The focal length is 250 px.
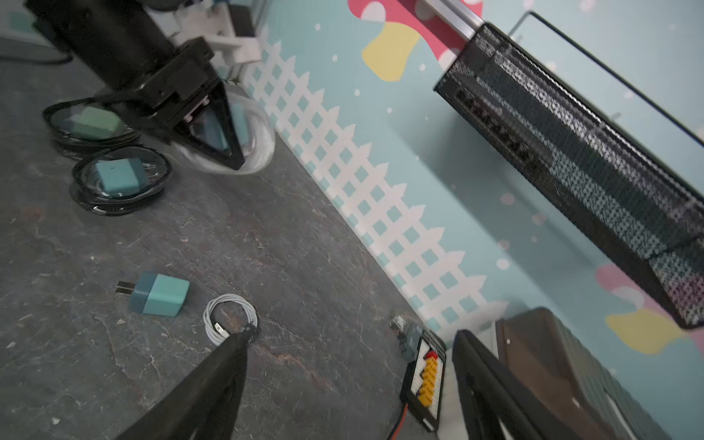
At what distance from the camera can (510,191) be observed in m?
0.45

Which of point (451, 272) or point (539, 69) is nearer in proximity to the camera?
point (539, 69)

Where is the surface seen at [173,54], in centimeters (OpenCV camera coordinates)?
(-12.7, -10.9, 18.1)

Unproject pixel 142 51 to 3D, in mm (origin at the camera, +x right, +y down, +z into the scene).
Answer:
(-146, -108, 176)

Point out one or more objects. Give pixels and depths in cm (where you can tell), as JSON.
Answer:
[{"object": "clear pouch", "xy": [259, 132]}, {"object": "loose teal charger", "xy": [160, 294], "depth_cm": 25.4}, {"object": "coiled white cable", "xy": [228, 316]}]

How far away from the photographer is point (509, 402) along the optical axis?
0.06m

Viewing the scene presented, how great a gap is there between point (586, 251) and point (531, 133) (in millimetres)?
267

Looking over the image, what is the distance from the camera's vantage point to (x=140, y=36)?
6.85 inches

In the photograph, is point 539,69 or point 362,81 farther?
point 362,81

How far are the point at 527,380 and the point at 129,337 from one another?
490mm

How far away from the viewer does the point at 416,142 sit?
1.713 ft

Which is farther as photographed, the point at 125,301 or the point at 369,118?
the point at 369,118

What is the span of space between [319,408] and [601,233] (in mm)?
387

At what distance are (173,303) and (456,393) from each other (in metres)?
0.44

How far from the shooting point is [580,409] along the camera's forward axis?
0.28 meters

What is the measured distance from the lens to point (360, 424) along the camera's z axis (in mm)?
336

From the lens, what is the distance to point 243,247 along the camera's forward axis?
0.39 m

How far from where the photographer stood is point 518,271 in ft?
1.54
